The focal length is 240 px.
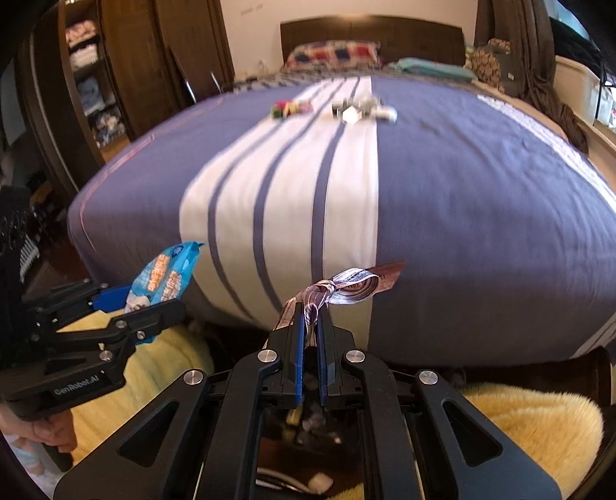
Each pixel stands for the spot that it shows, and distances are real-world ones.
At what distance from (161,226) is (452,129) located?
1.321ft

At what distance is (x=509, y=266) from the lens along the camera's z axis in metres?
0.144

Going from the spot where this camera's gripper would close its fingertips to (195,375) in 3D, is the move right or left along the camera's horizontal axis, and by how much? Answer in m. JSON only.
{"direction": "left", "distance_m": 0.037}

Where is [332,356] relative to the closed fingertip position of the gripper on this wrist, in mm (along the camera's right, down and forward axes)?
(7, -2, -54)

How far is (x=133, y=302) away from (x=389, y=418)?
0.176 meters

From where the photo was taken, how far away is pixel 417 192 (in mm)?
175

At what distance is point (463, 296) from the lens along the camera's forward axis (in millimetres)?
163

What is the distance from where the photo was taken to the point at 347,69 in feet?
3.874

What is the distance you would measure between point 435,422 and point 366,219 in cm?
15.4

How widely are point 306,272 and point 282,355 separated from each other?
124 mm

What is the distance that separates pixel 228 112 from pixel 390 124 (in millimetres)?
451

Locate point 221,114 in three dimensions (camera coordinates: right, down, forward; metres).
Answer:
(-0.231, -0.376, 0.529)

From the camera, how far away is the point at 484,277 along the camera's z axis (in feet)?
0.500

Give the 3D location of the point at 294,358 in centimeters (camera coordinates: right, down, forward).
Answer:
(-0.5, 3.6, 7.6)

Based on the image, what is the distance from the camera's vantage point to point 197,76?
4.177 feet

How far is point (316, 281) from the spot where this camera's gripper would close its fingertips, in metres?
0.072

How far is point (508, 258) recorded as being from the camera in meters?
0.144

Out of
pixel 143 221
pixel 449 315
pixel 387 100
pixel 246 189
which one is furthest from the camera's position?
pixel 387 100

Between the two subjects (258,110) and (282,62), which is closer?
(258,110)

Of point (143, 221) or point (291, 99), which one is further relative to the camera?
point (291, 99)

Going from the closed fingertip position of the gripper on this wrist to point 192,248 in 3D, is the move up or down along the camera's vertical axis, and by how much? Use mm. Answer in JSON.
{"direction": "up", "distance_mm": 40}

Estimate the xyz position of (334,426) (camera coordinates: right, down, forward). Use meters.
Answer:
(0.060, 0.386, 0.427)

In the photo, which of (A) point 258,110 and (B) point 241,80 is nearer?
(A) point 258,110

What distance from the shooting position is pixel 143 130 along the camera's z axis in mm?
1105

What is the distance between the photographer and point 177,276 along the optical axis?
0.144 m

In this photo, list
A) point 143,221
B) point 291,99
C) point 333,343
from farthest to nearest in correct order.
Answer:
1. point 291,99
2. point 143,221
3. point 333,343

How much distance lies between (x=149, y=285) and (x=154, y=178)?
9.15 inches
